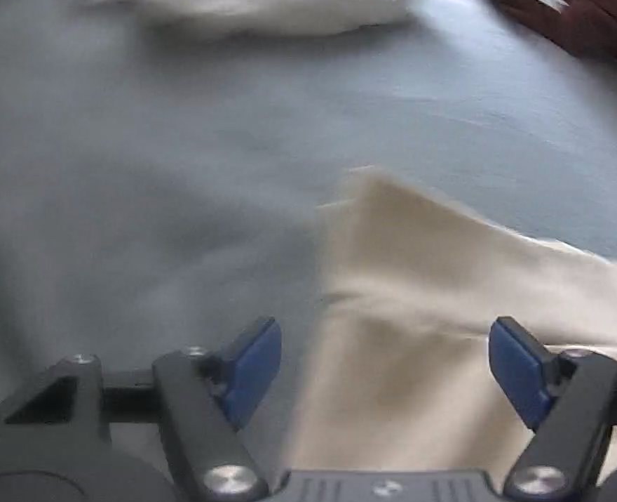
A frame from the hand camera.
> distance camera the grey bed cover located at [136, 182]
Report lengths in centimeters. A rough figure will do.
32 cm
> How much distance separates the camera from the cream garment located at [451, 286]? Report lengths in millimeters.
294 mm
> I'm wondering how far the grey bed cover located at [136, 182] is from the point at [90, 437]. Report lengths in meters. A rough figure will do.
0.27 m
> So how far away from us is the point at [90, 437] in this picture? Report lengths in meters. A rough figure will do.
0.07 m
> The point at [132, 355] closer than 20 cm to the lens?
no
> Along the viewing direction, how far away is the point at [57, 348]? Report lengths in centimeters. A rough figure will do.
24 cm
